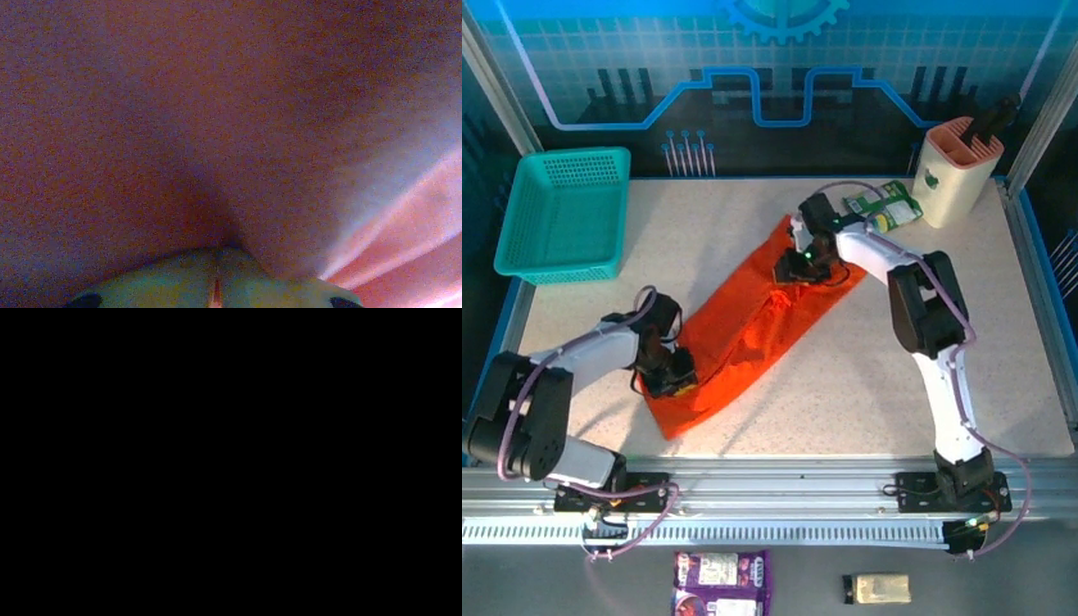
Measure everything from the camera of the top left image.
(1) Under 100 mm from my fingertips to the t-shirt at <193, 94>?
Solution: yes
